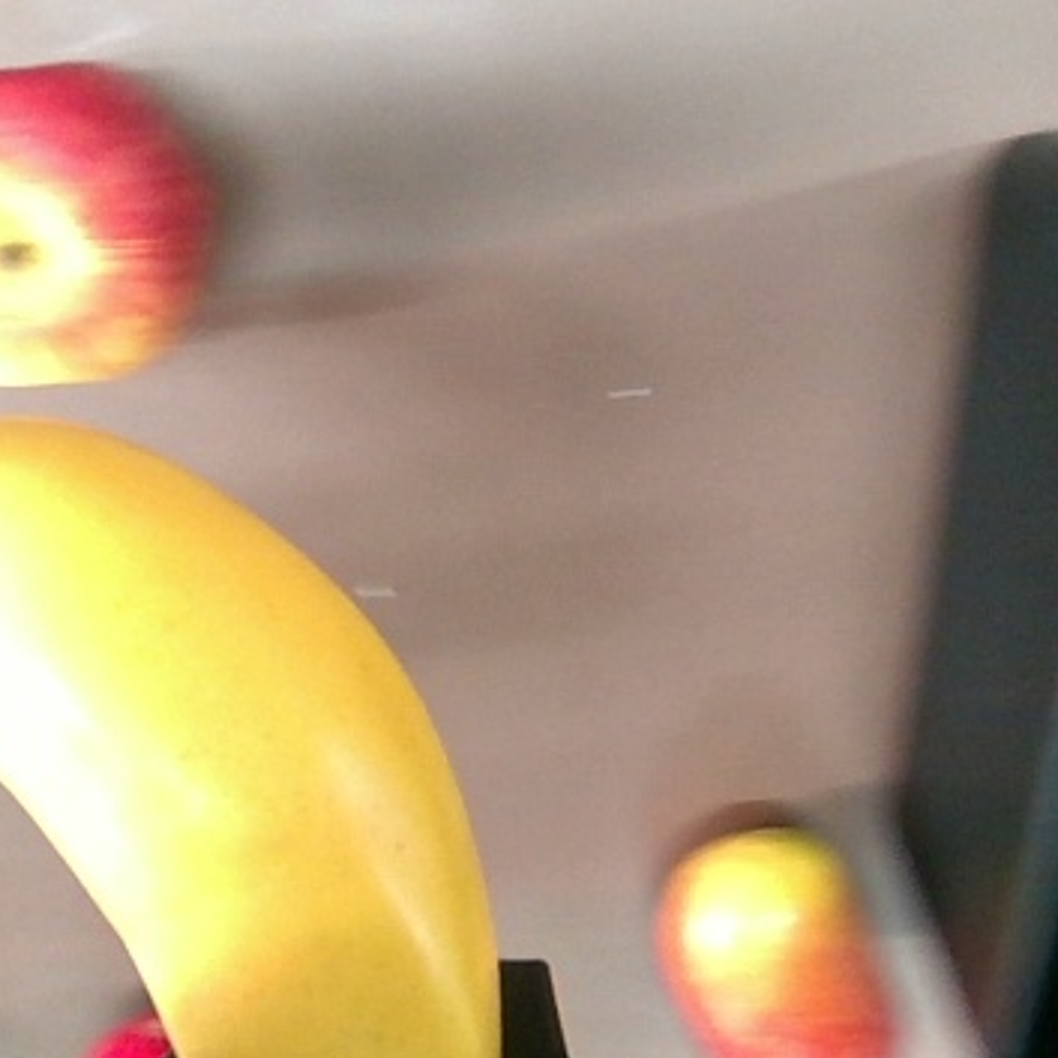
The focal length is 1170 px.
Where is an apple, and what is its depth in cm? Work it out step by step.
Position in the image: (19, 214)
Edges: (15, 69), (30, 383)
Size in pixels = sqrt((30 - 15)**2 + (383 - 69)**2) = 314 px
Real size ~ 6.0 cm
Distance = focal length * real size / size in pixels = 1170 * 6.0 / 314 = 22.4 cm
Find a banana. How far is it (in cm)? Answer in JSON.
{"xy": [199, 717], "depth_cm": 10.8}
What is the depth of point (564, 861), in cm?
37.9
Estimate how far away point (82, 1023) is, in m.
0.409
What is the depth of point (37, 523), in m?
0.113
